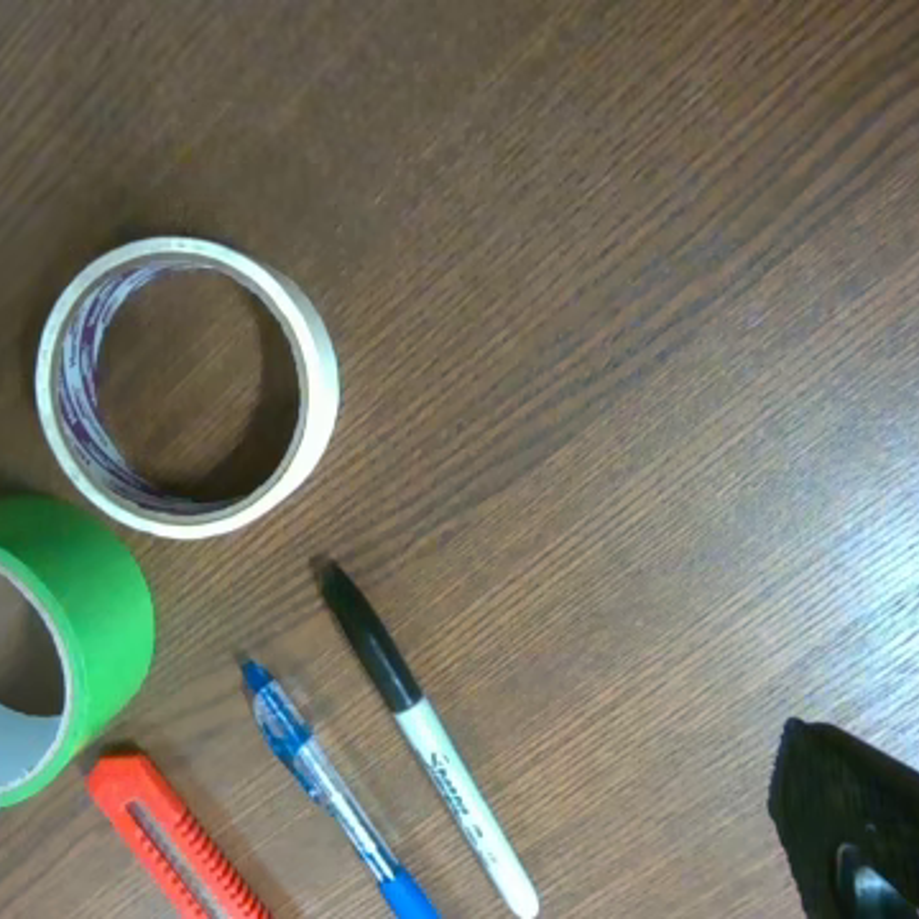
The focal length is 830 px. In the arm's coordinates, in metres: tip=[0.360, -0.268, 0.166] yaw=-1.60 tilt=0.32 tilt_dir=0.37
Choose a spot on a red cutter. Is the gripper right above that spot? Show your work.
Red cutter: at (149, 815)
Going straight down, the gripper lands at: (461, 493)
Gap right in the picture ≈ -0.109 m
Gap up in the picture ≈ -0.118 m
Picture right, in the arm's axes = (cos(yaw), sin(yaw)) = (cos(-1.60), sin(-1.60)) = (-0.029, -1.000)
Picture up, in the arm's axes = (-sin(yaw), cos(yaw)) = (1.000, -0.029)
Move = gap right · picture right + gap up · picture up = -0.109 · (-0.029, -1.000) + (-0.118) · (1.000, -0.029) = (-0.115, 0.112) m
Goal = tip + move = (0.360, -0.268) + (-0.115, 0.112) = (0.245, -0.156) m
Length of the move = √((-0.115)² + 0.112²) = 0.161 m
Lined up (within 0.02 m)? 0.161 ≥ 0.02, so no
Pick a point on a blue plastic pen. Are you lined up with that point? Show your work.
Blue plastic pen: at (284, 728)
Going straight down, the gripper lands at: (461, 493)
Gap right in the picture ≈ -0.059 m
Gap up in the picture ≈ -0.081 m
Picture right, in the arm's axes = (cos(yaw), sin(yaw)) = (cos(-1.60), sin(-1.60)) = (-0.029, -1.000)
Picture up, in the arm's axes = (-sin(yaw), cos(yaw)) = (1.000, -0.029)
Move = gap right · picture right + gap up · picture up = -0.059 · (-0.029, -1.000) + (-0.081) · (1.000, -0.029) = (-0.079, 0.061) m
Goal = tip + move = (0.360, -0.268) + (-0.079, 0.061) = (0.281, -0.207) m
Length of the move = √((-0.079)² + 0.061²) = 0.100 m
Lined up (within 0.02 m)? 0.100 ≥ 0.02, so no
